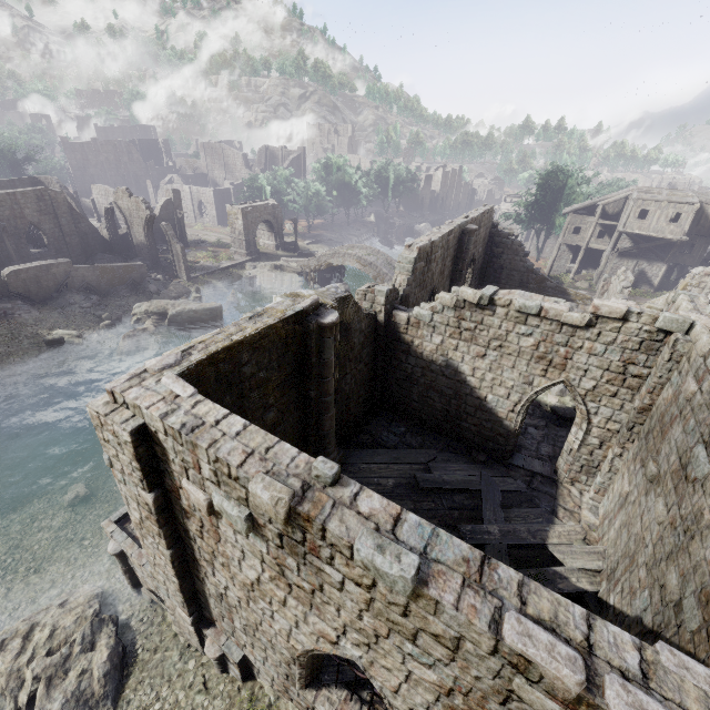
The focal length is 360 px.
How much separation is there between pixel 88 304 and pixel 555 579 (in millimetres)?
35619

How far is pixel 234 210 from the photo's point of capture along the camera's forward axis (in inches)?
1740

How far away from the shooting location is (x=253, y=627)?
23.8ft

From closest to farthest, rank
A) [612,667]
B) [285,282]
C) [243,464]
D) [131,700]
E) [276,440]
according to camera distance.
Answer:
[612,667] → [243,464] → [276,440] → [131,700] → [285,282]

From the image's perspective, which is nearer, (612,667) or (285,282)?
(612,667)

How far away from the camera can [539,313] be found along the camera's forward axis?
1103cm

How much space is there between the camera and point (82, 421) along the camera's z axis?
70.1 feet

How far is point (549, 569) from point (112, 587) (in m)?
14.3

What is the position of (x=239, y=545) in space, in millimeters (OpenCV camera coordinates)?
(-1906, 3128, 5836)

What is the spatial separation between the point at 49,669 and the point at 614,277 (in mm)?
32734

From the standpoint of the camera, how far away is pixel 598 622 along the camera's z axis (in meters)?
3.39

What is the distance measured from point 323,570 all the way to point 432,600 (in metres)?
1.57

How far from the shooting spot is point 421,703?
471cm

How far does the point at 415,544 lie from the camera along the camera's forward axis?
3.94m

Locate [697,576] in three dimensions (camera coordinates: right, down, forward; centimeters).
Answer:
(585, 378, 607)

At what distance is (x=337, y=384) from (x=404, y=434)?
438cm

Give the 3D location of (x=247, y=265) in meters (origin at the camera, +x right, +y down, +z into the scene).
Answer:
(-13.42, -11.19, 44.50)

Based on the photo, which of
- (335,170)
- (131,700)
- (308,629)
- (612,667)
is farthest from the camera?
(335,170)

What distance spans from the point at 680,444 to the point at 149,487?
11.1 m

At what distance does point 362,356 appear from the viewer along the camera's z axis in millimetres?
13594

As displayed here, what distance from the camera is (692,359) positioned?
872 cm

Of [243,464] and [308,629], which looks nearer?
[243,464]
